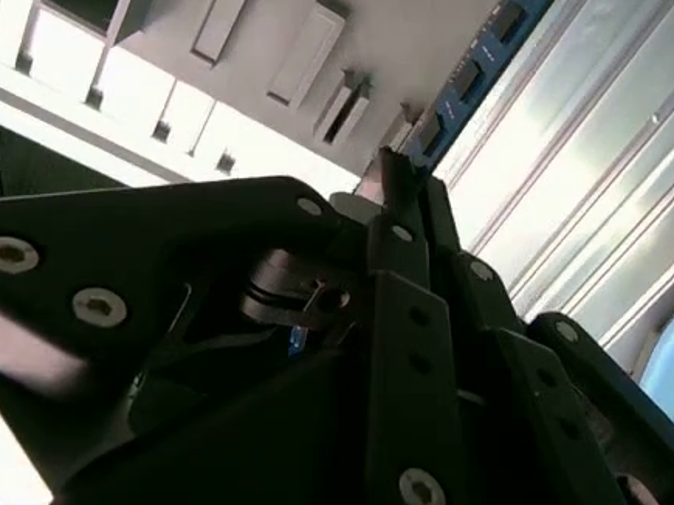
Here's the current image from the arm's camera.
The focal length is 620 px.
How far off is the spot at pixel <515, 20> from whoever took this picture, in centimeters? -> Around 14.2 cm.
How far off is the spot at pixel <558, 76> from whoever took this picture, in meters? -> Around 0.321 m.
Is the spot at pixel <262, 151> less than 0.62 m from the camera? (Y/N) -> Y.
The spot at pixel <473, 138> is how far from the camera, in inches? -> Around 13.5 in.
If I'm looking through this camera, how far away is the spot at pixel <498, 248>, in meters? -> Around 0.380 m.
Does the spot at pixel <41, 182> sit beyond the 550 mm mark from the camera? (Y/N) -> Y.
